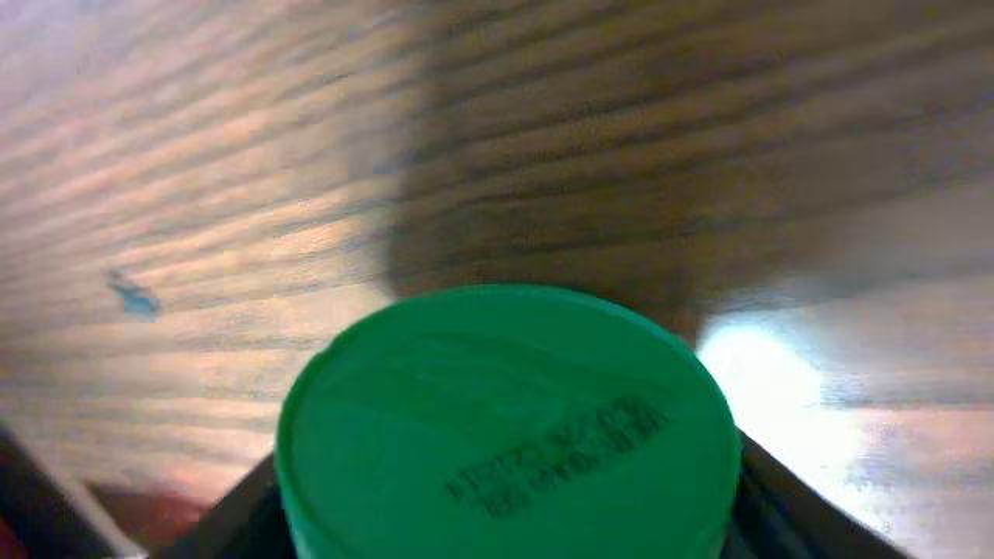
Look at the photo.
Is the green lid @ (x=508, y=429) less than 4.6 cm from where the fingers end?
yes

